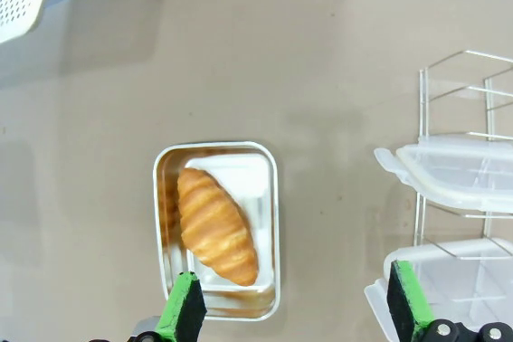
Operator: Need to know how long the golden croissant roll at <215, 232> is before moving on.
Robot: 127 mm
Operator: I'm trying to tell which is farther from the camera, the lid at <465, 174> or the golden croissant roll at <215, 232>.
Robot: the golden croissant roll
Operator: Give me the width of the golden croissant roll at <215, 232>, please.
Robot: 72 mm
